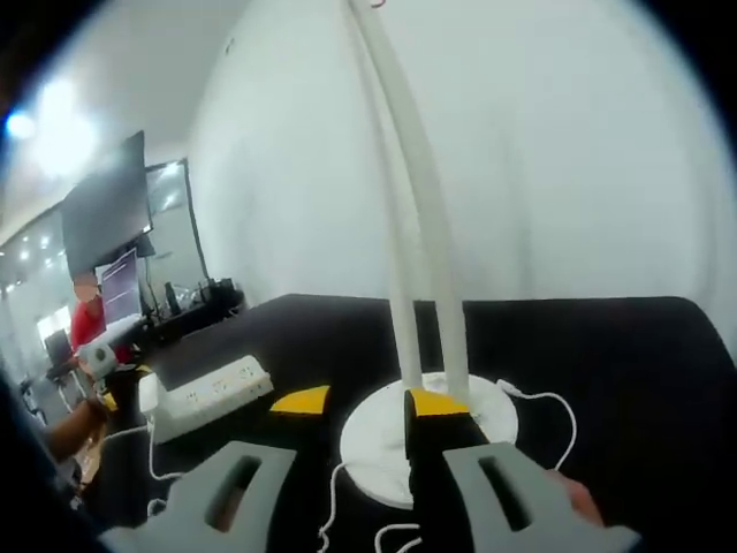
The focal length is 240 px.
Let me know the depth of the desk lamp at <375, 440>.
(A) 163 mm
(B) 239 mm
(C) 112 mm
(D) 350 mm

A

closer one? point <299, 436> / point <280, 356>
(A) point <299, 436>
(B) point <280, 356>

A

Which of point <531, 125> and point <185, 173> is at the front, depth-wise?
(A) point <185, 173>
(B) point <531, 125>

B

